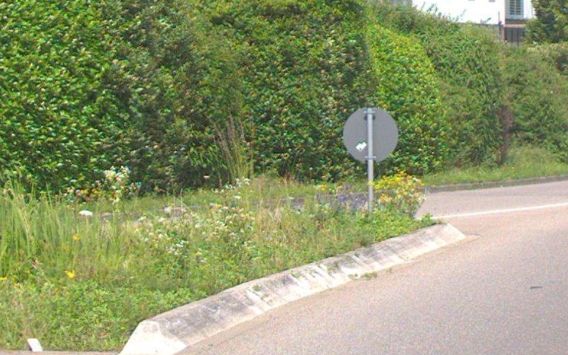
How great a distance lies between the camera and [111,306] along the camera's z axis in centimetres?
1582

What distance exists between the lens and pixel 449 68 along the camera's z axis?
48.7m

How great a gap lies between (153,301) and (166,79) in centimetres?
2029

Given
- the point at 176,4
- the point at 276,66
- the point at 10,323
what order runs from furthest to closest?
the point at 276,66
the point at 176,4
the point at 10,323

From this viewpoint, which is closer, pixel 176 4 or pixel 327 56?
pixel 176 4

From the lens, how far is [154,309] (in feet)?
51.3

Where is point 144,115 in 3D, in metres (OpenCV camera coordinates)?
(-1.98, -0.87, 35.53)

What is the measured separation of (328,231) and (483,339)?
6.48m

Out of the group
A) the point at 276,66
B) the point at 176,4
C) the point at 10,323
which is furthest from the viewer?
the point at 276,66

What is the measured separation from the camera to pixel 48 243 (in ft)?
57.9

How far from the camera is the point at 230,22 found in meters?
41.6

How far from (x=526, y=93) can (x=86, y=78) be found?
22318 millimetres

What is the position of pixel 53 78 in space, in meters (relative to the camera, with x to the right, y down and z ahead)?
(-3.05, -1.30, 33.29)

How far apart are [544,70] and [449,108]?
13191 millimetres

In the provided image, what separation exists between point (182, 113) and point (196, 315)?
828 inches

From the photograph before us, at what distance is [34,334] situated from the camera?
612 inches

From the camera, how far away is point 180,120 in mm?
36732

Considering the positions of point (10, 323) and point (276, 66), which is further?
point (276, 66)

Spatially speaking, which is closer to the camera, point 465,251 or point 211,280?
point 211,280

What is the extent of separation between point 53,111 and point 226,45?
5.74 metres

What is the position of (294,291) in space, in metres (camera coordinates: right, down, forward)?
(0.08, 0.82, 18.16)

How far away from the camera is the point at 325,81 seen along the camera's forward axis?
4187 centimetres

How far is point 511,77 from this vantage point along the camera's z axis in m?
53.4
